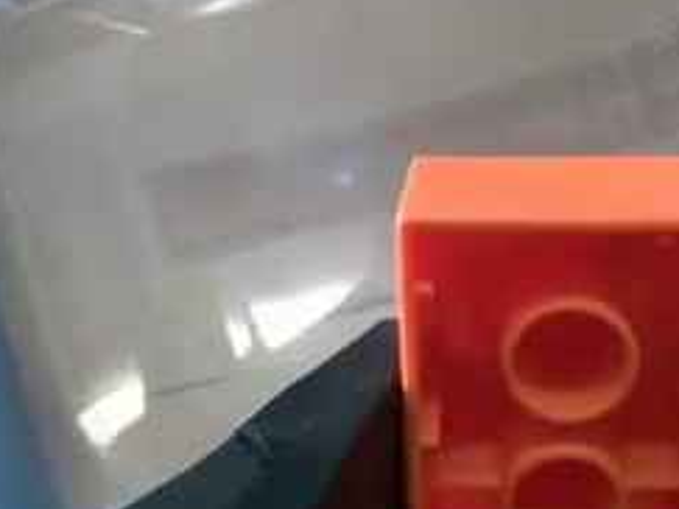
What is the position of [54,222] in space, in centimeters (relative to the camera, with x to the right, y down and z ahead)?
(-6.9, -0.8, 23.5)

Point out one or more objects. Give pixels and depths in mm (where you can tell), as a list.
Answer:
- clear bin [280,62]
- red-orange brick [571,356]: 84 mm

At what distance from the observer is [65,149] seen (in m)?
0.231

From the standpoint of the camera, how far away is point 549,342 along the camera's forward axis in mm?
84

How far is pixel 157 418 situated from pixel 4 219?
62 millimetres

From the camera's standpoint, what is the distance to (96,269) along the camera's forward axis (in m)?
0.234

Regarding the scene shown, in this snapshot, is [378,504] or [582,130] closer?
[378,504]

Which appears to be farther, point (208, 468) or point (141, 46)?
point (141, 46)

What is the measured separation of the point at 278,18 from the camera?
0.687 feet

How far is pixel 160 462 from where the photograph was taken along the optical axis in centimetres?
23.7

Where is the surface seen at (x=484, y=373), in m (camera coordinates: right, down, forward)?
(0.014, 0.011, 0.086)

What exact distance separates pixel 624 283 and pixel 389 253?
0.132m

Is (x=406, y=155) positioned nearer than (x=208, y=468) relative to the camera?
No

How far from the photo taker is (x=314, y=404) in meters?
0.083

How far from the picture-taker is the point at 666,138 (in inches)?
7.43

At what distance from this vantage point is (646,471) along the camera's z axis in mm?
86

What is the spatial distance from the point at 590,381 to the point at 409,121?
12.8cm
